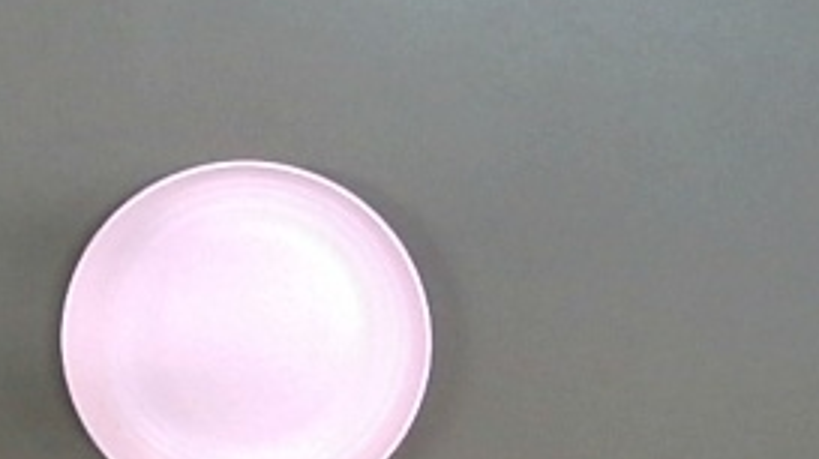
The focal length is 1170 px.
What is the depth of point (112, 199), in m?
0.63
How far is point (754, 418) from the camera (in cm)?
65.1
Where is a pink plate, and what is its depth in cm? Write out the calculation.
Pixel: (247, 322)
Endpoints: (61, 342), (430, 342)
Apparent size = 430 - 61 = 369 px
Real size ≈ 19.8 cm
Depth = focal length * real size / apparent size = 1170 * 19.8 / 369 = 62.8 cm
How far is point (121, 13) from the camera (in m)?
0.62
